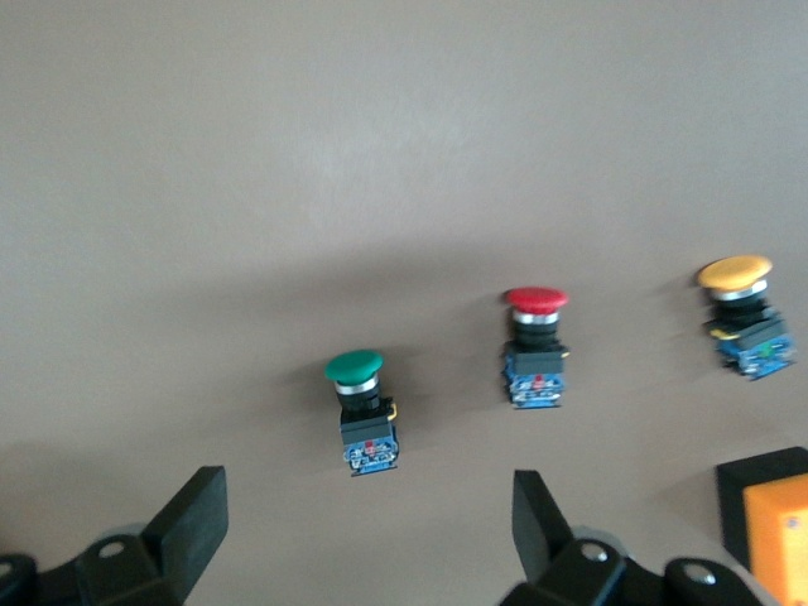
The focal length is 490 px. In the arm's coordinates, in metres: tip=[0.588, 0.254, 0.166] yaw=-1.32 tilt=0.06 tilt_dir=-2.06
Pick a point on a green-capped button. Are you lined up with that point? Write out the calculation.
Green-capped button: pixel (355, 366)
Where the gripper would land: (378, 356)
Error right in the image: about -0.015 m
Error up in the image: about -0.005 m
Image right, in the arm's axes = (cos(yaw), sin(yaw)) = (cos(-1.32), sin(-1.32)) = (0.248, -0.969)
Image up, in the arm's axes = (-sin(yaw), cos(yaw)) = (0.969, 0.248)
Move = error right * image right + error up * image up = -0.015 * (0.248, -0.969) + (-0.005) * (0.969, 0.248) = (-0.009, 0.013) m
Goal = tip + move = (0.588, 0.254) + (-0.009, 0.013) = (0.579, 0.267) m
Length of the move = sqrt((-0.009)^2 + 0.013^2) = 0.016 m
Lined up (within 0.02 m)? 0.016 < 0.02, so yes
